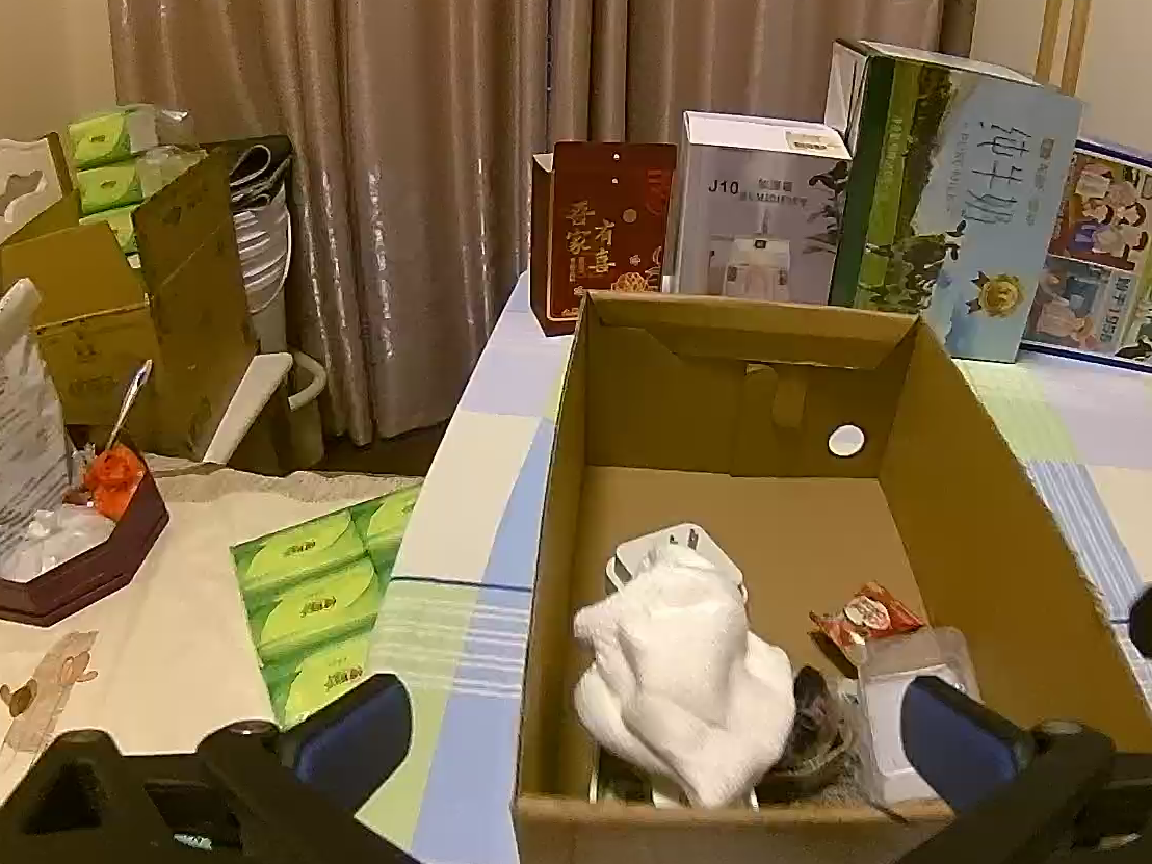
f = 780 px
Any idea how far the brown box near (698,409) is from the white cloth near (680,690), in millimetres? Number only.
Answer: 262
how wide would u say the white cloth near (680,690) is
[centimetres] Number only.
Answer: 8.5
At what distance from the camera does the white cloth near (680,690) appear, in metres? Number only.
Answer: 0.262
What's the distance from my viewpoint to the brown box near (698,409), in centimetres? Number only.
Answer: 49.3
